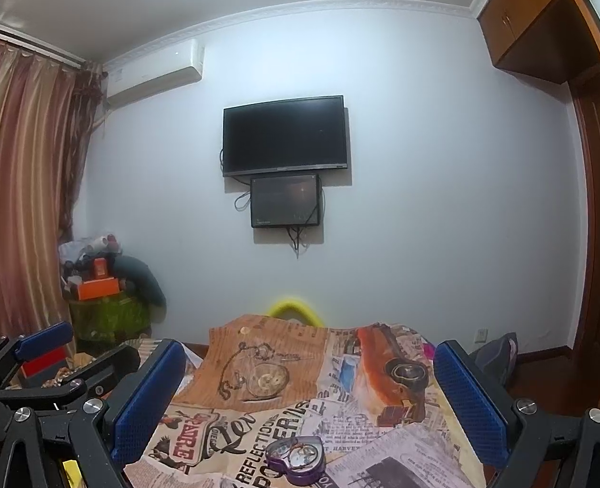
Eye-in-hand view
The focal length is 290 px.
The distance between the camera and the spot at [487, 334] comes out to 1.54 meters.
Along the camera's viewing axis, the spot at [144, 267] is 1.69 meters out.
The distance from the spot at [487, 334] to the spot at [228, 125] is 2.06 meters.
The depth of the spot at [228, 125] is 1.63 meters.
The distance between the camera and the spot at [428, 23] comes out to 1.43 meters.
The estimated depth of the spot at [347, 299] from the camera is 1.67 meters.
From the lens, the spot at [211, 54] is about 1.69 meters away.
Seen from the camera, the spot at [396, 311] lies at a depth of 1.62 meters.
